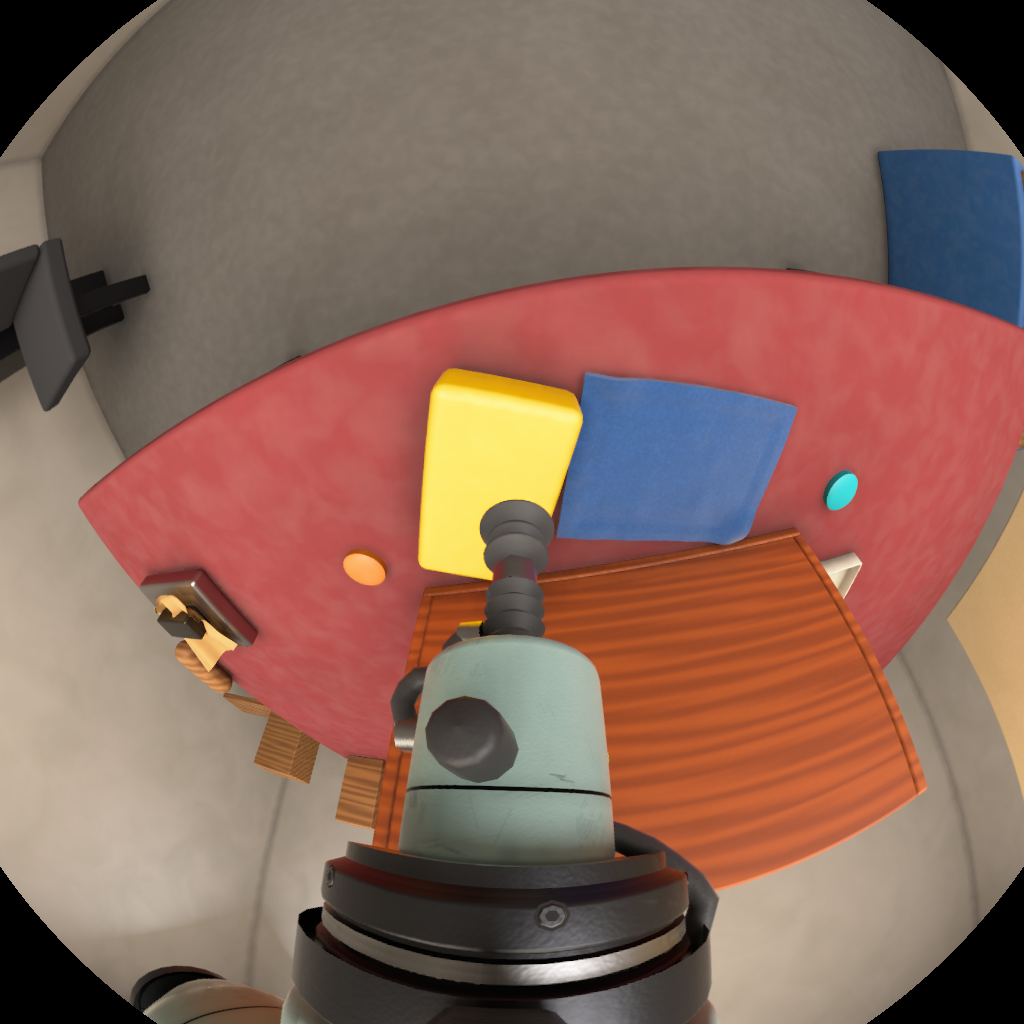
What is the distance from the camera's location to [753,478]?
0.269m

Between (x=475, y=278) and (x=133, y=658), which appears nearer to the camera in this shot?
(x=475, y=278)

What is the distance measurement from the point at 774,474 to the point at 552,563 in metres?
0.217

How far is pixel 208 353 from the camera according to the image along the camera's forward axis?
0.880m

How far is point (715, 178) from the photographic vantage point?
0.581 meters

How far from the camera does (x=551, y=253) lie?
76.2 centimetres

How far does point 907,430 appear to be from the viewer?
0.224 metres

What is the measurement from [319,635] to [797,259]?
1403mm

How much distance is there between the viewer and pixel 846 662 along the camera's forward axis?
18.6 cm

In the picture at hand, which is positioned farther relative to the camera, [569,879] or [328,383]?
[328,383]

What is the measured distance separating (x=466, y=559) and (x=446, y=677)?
0.209 m

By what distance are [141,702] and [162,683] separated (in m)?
0.168

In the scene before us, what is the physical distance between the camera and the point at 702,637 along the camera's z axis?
249 millimetres

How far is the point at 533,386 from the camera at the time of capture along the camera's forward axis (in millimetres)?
224

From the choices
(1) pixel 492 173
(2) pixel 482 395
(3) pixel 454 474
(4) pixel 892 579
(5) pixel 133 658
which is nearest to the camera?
(2) pixel 482 395

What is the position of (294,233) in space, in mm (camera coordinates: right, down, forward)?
(-586, -750, 693)

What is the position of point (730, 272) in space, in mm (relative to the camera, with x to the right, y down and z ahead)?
(144, -157, 182)

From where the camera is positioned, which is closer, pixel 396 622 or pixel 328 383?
pixel 328 383

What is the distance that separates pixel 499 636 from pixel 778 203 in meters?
1.236

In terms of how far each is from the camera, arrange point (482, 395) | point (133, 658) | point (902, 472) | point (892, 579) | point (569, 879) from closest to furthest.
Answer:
point (569, 879), point (482, 395), point (902, 472), point (892, 579), point (133, 658)

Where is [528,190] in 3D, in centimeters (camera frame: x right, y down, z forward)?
(3.9, -76.3, 66.2)

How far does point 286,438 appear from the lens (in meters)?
0.263

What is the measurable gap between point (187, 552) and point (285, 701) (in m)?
0.450
